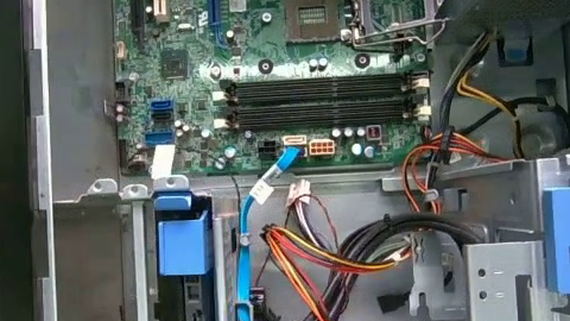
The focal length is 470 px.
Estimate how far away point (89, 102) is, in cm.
33.9
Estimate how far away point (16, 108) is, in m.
0.221
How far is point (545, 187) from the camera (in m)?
0.216
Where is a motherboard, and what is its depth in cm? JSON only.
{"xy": [276, 27], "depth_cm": 37.7}
